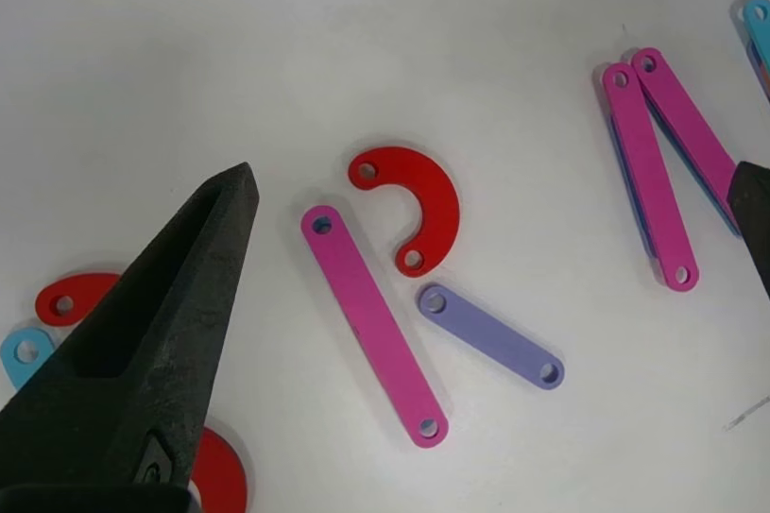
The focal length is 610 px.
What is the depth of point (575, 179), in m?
0.336
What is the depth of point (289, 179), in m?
0.303
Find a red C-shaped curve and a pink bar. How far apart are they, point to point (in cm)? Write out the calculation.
Red C-shaped curve: at (400, 166), depth ≈ 31.0 cm
Pink bar: at (328, 237), depth ≈ 29.4 cm
Difference across the image ≈ 4.8 cm
Depth difference = 31.0 - 29.4 = 1.6 cm
Total distance = sqrt(difference across the image^2 + depth difference^2) = sqrt(4.8^2 + 1.6^2) = 5.1 cm
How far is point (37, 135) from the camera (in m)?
0.281
